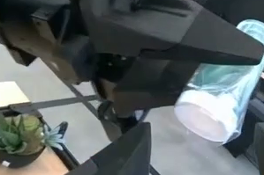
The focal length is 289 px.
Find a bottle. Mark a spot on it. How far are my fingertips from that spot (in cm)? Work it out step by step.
Where the fingertips would meet: pixel (201, 136), depth ≈ 10.9 cm
Bottle: pixel (231, 83), depth ≈ 12.8 cm
Forward = object depth − fingertip depth = 12.8 − 10.9 = 1.9 cm
Right of the fingertips ≈ 1.6 cm
Down from the fingertips ≈ -2.1 cm
Total distance = √(forward² + right² + down²) = √(1.9² + 1.6² + (-2.1)²) = 3.3 cm
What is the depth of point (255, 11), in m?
3.818
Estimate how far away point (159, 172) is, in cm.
219.1
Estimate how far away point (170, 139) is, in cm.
266.7
